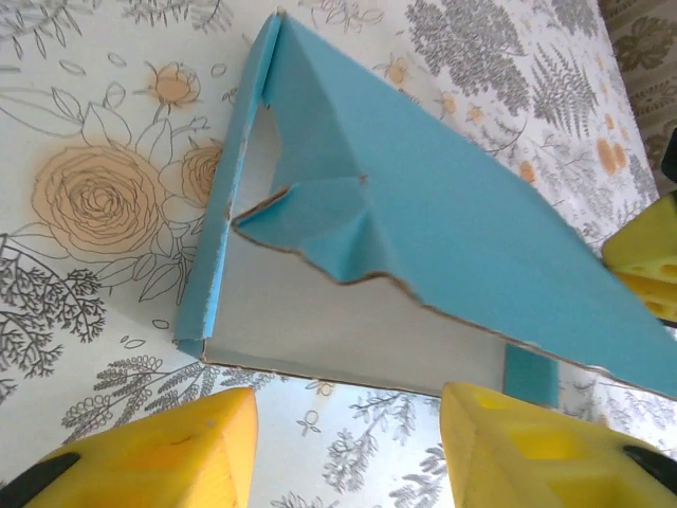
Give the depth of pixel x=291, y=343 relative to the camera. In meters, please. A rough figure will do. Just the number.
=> 0.17
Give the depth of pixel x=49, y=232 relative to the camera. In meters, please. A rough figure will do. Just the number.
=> 0.13
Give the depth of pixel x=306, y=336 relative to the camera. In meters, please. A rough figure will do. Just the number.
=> 0.18
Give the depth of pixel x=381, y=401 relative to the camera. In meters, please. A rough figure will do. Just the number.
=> 0.19
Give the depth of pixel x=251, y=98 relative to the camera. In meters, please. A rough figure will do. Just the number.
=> 0.16
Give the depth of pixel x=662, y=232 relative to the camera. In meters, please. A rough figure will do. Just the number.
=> 0.19
